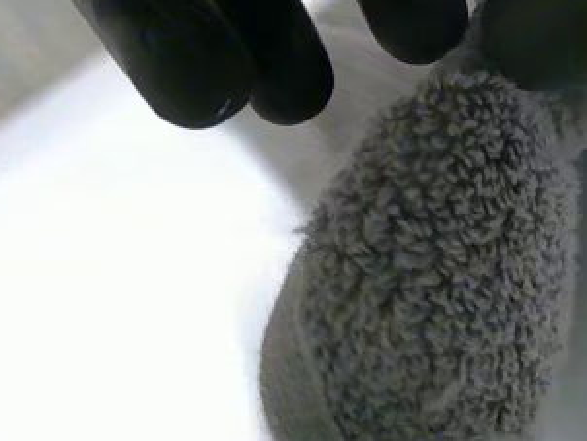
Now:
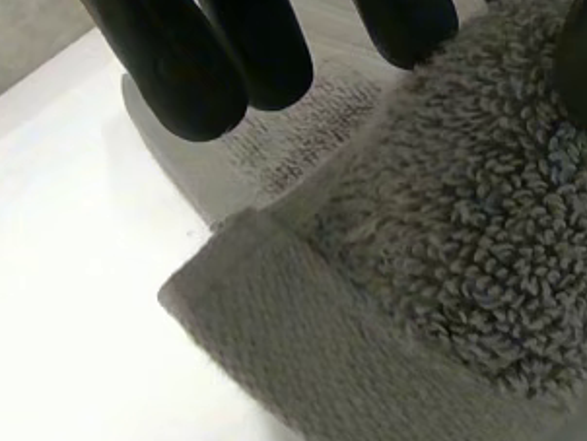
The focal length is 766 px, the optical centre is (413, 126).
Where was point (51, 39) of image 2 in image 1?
[70, 56]
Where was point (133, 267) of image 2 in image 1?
[157, 319]
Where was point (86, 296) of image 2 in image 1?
[109, 346]
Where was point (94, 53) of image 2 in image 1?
[114, 75]
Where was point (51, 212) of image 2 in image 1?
[72, 248]
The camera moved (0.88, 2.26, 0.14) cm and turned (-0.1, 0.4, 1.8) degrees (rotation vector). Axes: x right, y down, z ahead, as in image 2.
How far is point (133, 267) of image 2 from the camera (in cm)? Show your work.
Match in image 1: (157, 319)
Lens distortion: small
Without the rotation = (157, 319) rotated by (0.1, -0.4, -1.8) degrees = (157, 326)
Disparity in y = 326 - 267 = 59 px
Pixels from centre = 326 - 126 = 200 px
Depth = (focal length × move down - pixels from centre × move ahead) / disparity = (766 × 2.26 - 200 × 0.14) / 59 = (1731.16 - 28) / 59 = 1703.16 / 59 = 28.9 cm
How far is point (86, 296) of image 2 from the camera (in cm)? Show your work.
Match in image 1: (109, 346)
Lens distortion: small
Without the rotation = (109, 346) rotated by (0.1, -0.4, -1.8) degrees = (110, 355)
Disparity in y = 355 - 296 = 59 px
Pixels from centre = 355 - 126 = 229 px
Depth = (focal length × move down - pixels from centre × move ahead) / disparity = (766 × 2.26 - 229 × 0.14) / 59 = (1731.16 - 32.06) / 59 = 1699.1 / 59 = 28.8 cm
